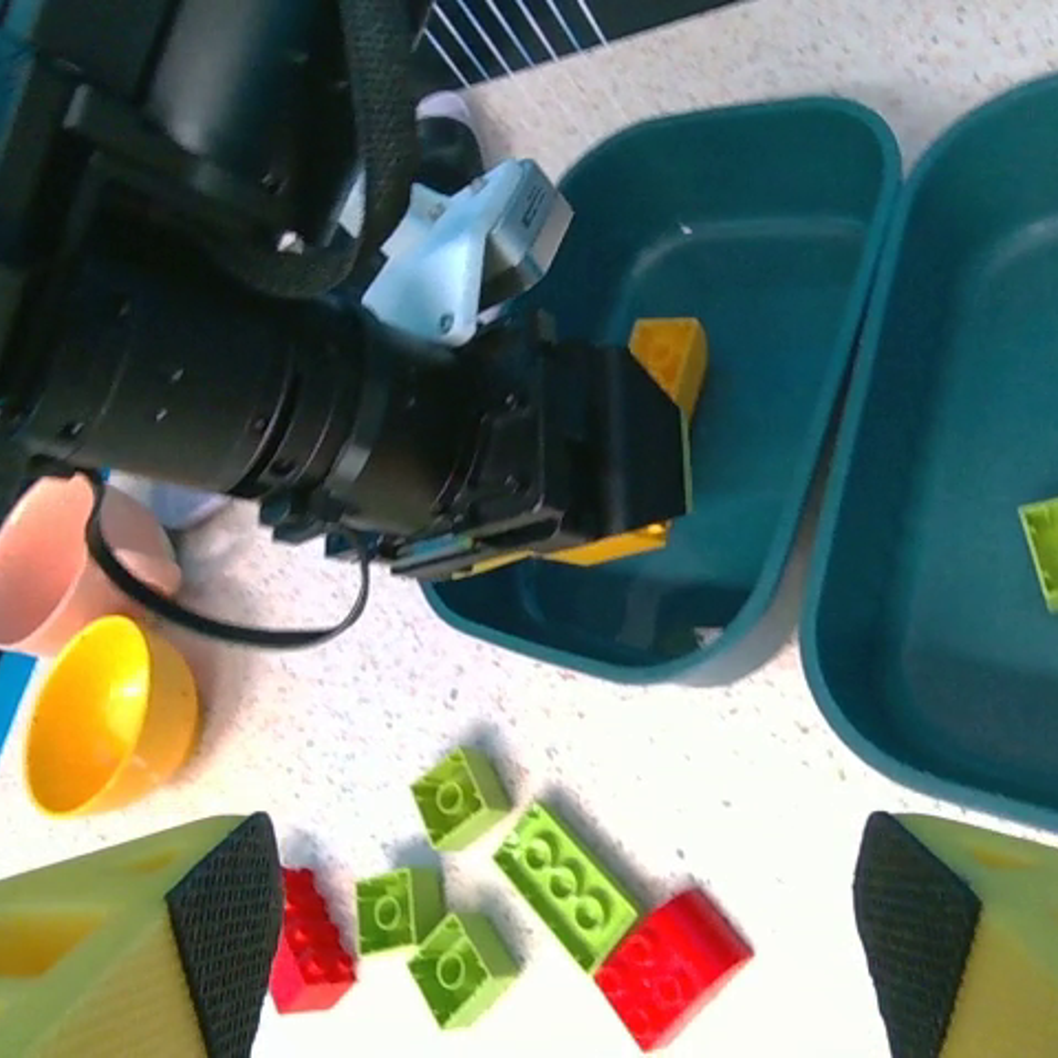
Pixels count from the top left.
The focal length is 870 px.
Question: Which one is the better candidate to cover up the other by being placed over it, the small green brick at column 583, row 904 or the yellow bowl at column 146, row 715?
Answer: The yellow bowl

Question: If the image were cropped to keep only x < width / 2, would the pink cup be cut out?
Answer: No

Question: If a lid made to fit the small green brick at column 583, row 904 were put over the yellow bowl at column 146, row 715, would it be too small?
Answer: Yes

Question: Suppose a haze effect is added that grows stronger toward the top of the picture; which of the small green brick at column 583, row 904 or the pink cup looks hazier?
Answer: The pink cup

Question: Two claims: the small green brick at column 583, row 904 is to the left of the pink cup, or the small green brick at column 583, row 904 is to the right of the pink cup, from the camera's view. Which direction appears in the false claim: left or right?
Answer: Left

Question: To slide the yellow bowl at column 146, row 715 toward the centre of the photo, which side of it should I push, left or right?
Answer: Left

